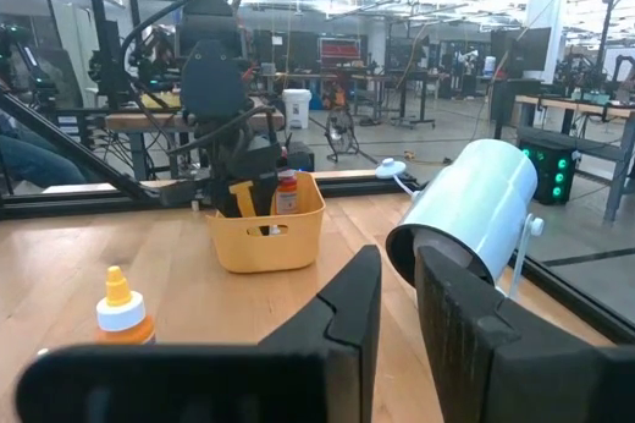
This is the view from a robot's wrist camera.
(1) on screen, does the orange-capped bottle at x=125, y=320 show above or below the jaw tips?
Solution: below
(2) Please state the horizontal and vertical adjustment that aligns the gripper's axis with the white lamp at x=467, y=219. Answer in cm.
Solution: 7.8 right / 7.9 down
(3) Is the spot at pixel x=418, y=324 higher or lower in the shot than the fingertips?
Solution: lower
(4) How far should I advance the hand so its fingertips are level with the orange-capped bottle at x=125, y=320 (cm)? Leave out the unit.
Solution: 11.2
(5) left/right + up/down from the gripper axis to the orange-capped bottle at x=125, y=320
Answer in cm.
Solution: 16.2 left / 10.4 down
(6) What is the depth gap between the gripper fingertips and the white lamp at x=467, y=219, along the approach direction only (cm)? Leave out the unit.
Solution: 21.8
